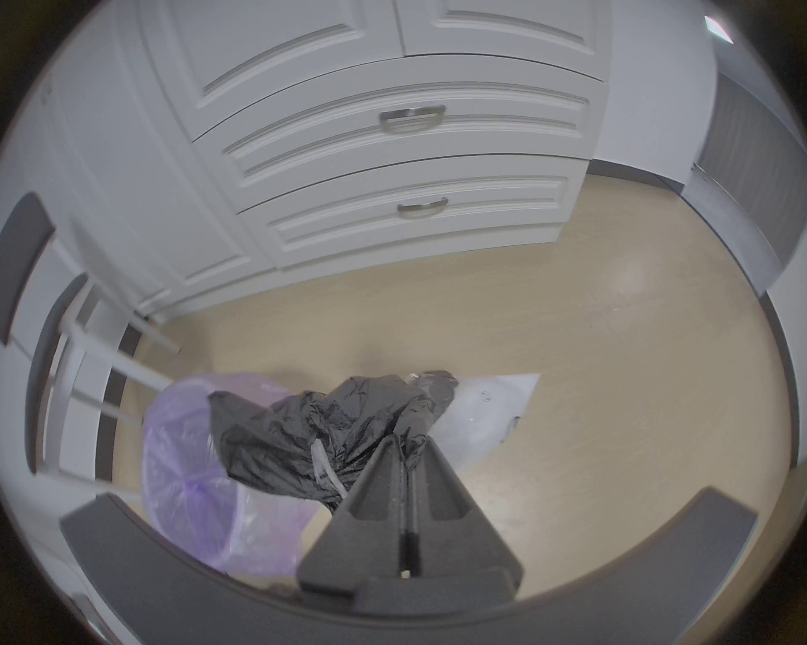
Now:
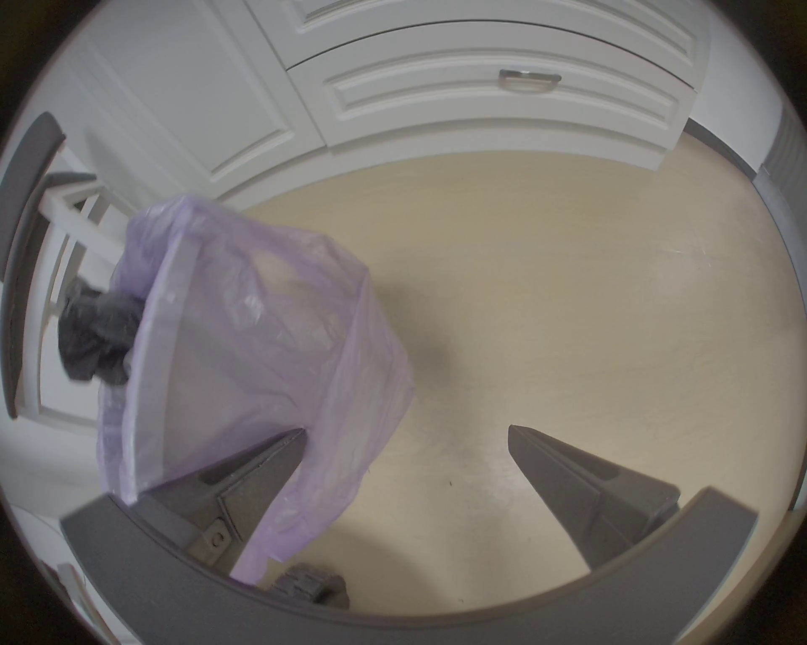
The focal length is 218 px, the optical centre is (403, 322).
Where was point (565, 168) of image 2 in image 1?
[463, 268]
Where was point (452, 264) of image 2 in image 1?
[367, 369]
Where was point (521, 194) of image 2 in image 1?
[421, 303]
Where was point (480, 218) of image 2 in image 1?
[388, 329]
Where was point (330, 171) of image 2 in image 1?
[282, 282]
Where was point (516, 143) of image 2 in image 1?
[422, 253]
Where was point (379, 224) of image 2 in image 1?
[318, 336]
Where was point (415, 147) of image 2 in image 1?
[344, 265]
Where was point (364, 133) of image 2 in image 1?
[304, 258]
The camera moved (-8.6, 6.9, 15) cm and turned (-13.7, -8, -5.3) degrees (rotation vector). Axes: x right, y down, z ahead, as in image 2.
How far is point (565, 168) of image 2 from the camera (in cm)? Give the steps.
Match in image 1: (463, 268)
Lens distortion: too large to triangulate
Estimated depth ≈ 32.0 cm
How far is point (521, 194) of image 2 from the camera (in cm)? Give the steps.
Match in image 1: (421, 303)
Lens distortion: too large to triangulate
Estimated depth ≈ 32.0 cm
